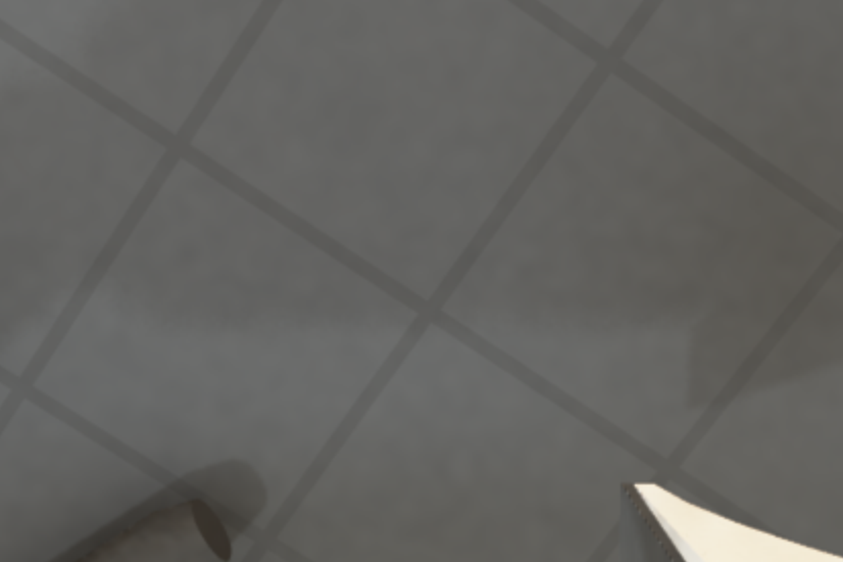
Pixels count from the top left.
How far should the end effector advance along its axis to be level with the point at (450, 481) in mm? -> 24
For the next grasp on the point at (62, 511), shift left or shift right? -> left
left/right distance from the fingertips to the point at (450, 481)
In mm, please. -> right: 33
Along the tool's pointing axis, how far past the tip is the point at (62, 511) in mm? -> 25
